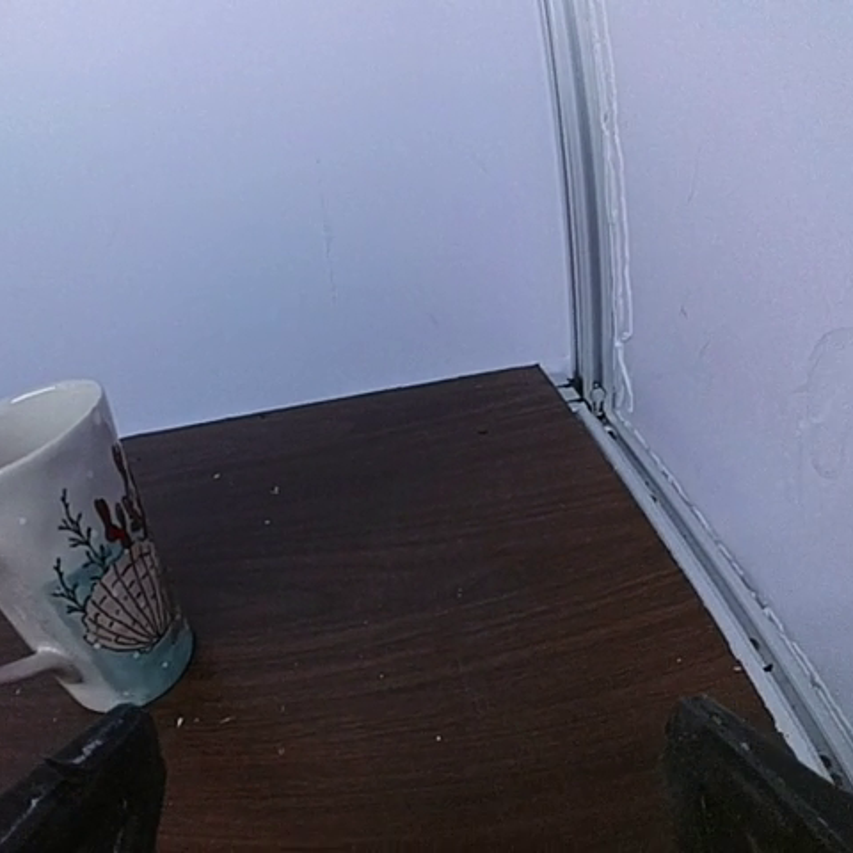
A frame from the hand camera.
**Would moving the gripper 0.2 meters in its pointing direction leave it still before the mug seen at <29, 489>?**
No

**Which direction and how far sideways to align the fingertips with the mug seen at <29, 489>? A rough figure will do.**
Left 0.13 meters

